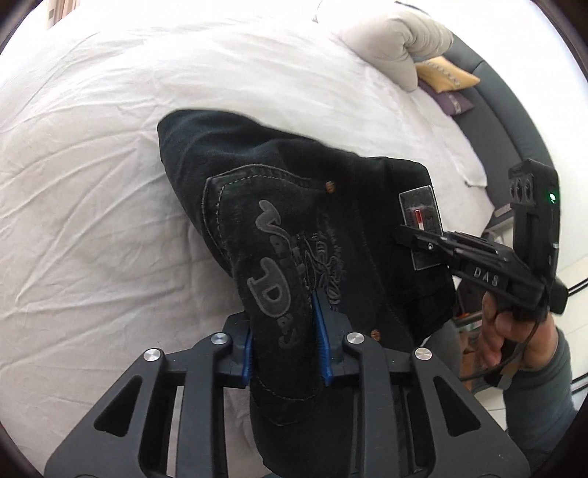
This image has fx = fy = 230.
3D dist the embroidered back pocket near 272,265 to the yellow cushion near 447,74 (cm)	166.3
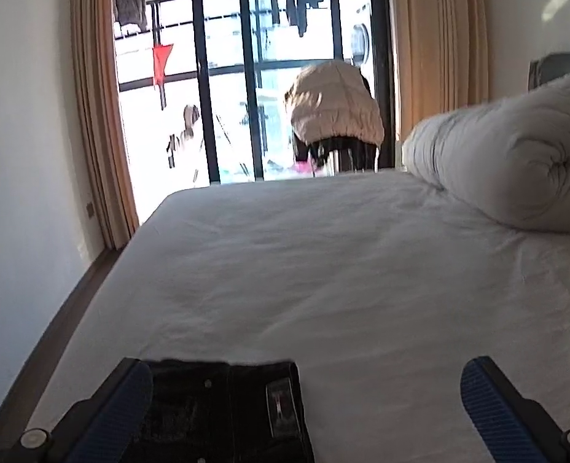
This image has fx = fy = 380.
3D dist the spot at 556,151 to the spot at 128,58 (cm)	261.6
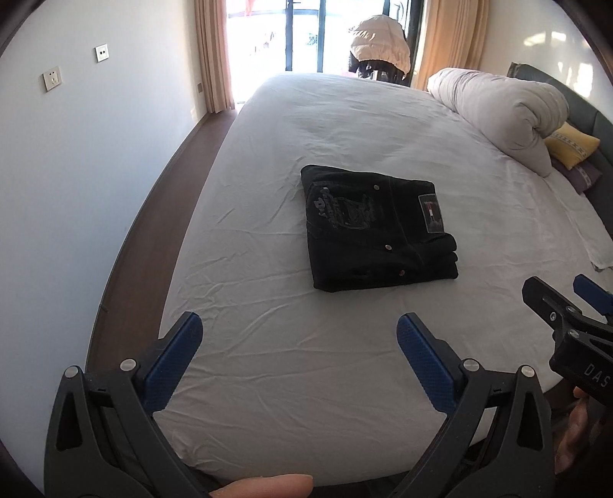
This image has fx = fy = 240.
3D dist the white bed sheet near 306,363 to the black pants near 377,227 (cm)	20.6
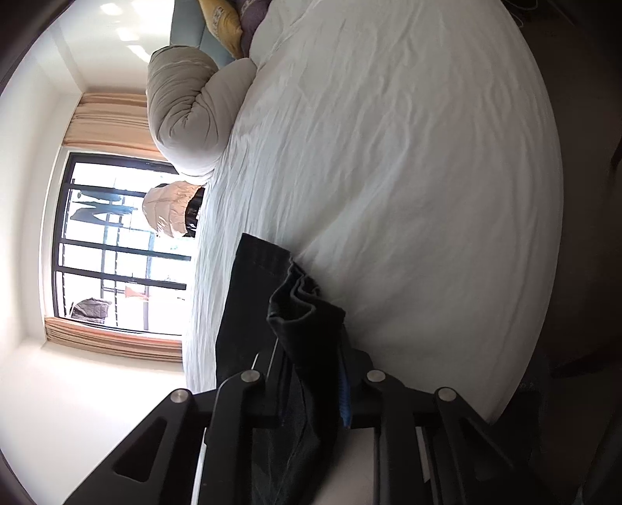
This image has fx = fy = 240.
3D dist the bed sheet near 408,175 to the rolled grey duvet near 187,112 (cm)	92.5
